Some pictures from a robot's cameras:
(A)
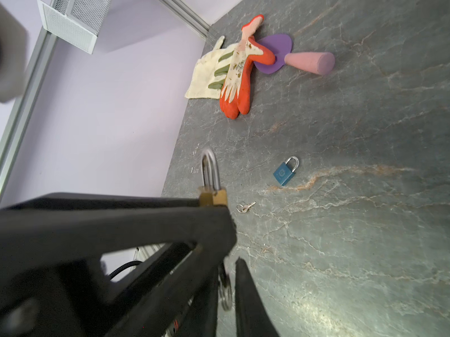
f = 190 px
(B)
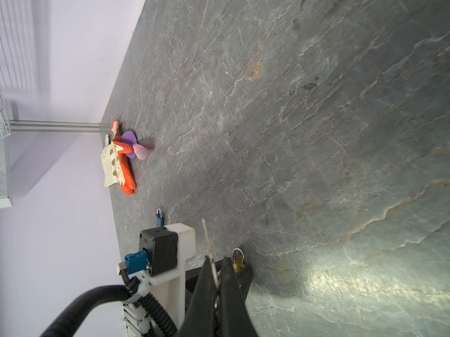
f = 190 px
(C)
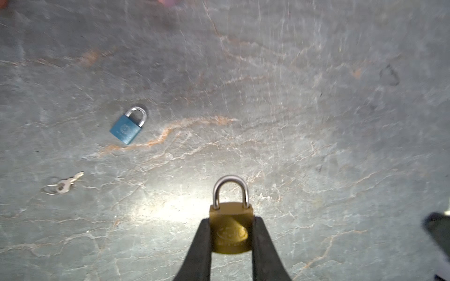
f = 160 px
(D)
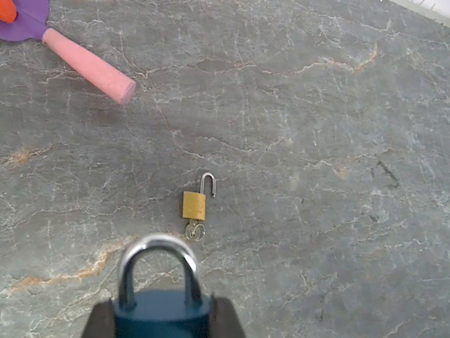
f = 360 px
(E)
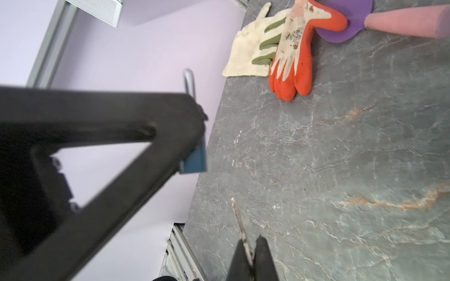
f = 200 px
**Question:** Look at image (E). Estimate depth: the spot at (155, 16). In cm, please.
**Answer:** 56.3 cm.

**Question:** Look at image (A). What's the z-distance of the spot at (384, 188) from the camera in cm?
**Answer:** 19.5 cm.

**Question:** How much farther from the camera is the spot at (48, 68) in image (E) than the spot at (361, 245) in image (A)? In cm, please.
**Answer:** 27.0 cm.

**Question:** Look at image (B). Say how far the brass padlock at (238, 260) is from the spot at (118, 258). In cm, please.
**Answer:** 71.3 cm.

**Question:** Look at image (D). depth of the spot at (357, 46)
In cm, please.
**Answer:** 57.5 cm.

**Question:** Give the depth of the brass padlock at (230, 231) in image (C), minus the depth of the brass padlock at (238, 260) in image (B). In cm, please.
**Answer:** -18.5 cm.

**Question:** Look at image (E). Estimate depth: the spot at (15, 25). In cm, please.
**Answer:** 45.5 cm.

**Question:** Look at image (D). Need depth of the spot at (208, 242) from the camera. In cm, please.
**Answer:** 38.4 cm.

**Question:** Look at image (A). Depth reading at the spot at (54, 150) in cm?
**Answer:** 51.7 cm.

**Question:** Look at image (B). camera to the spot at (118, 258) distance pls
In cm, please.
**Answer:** 76.5 cm.

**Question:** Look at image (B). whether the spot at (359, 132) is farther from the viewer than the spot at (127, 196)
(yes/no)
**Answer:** No.

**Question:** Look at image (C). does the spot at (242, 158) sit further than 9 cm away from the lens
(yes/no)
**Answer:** Yes.

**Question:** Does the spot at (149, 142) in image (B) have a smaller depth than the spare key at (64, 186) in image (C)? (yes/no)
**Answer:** No.

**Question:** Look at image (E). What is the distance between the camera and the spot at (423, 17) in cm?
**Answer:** 16.0 cm.

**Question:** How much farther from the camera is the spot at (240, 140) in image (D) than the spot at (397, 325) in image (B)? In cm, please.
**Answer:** 27.7 cm.

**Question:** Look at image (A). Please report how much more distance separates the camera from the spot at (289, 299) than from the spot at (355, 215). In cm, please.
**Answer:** 3.6 cm.

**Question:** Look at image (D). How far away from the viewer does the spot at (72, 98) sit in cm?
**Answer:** 33.4 cm.

